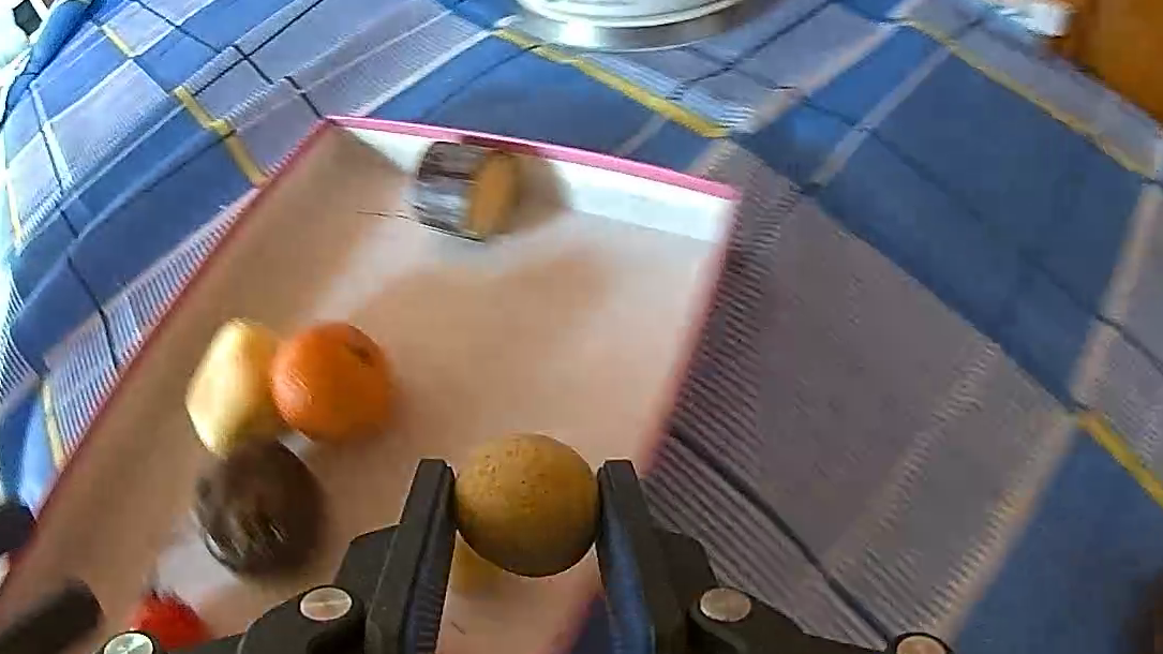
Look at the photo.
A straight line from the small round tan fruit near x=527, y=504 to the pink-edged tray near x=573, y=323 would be 126 mm long.
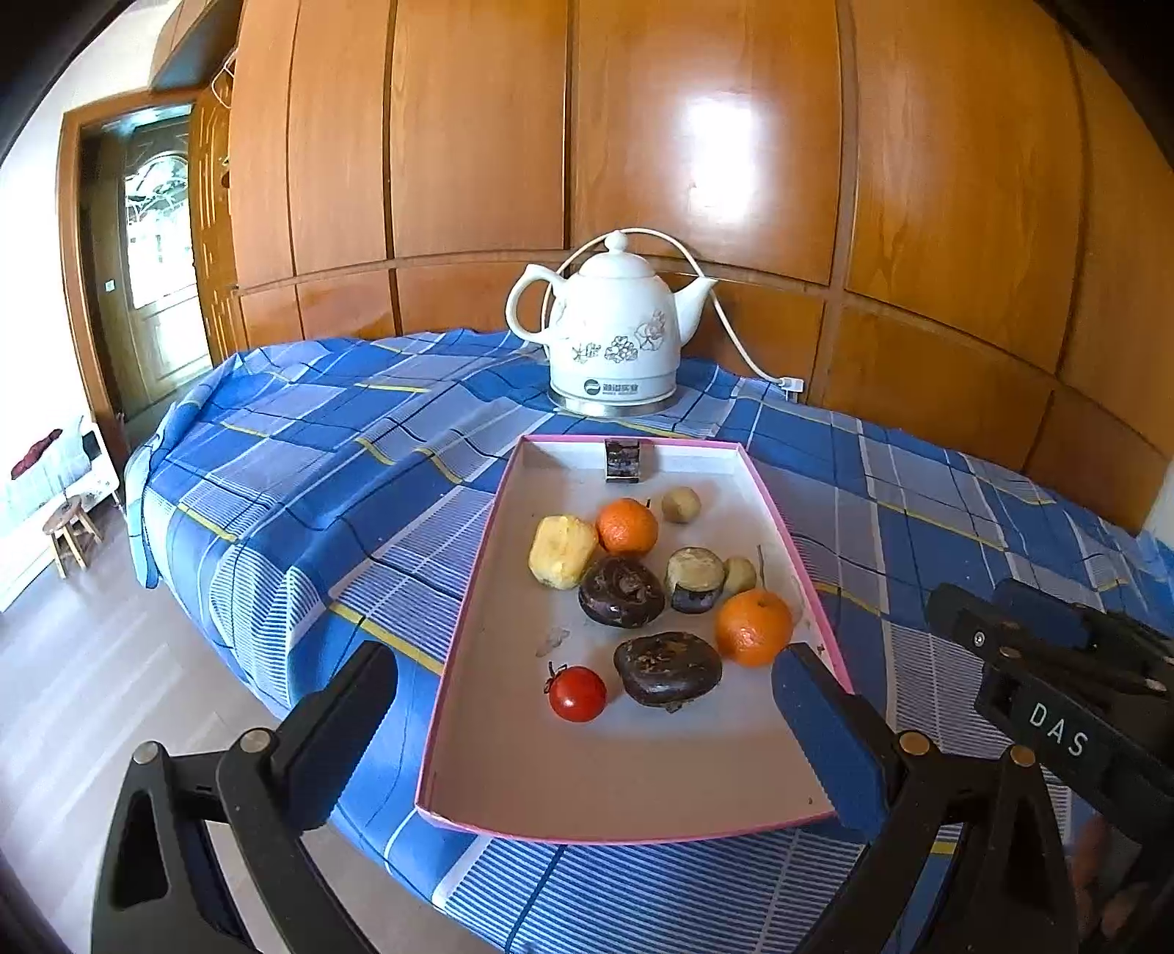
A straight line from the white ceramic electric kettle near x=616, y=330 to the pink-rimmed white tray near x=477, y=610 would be 314 mm long.
